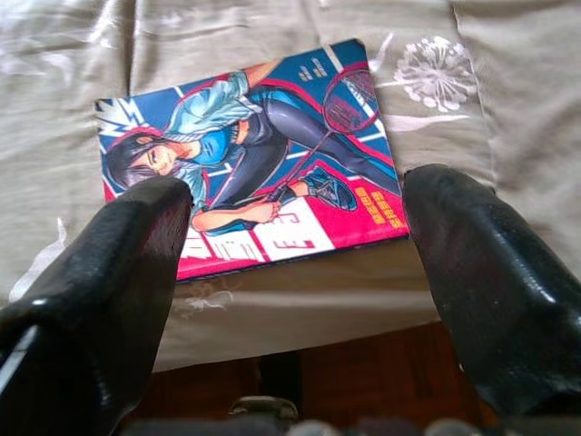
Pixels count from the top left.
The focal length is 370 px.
1. Compute the depth of the manga book seen at (254, 153) in camera coordinates. Reply in plain English.
Approximately 26.0 cm.
2. How far away does the spot at (93, 80) sit from the point where this was shot? Reply in plain English.
It's about 29.5 cm away.
3. Depth reading at the spot at (130, 76)? Reply in plain English.
It's about 29.4 cm away.
4. What's the distance from my viewpoint to the spot at (126, 116)? Reply in plain English.
27.9 cm, roughly.
5. From the spot at (126, 116), how far is the manga book seen at (254, 153)? Reply in plain English.
10.8 cm or so.
6. Find the distance between the spot at (237, 152) and the camera. Reply in plain English.
The spot at (237, 152) sits about 26.2 cm away.
7. Measure the straight-line distance from the spot at (234, 347) to the spot at (230, 304). Reply in plain English.
About 3.9 cm, straight-line.
8. Camera-to-spot at (249, 219) range? Reply in plain English.
The depth is 25.0 cm.
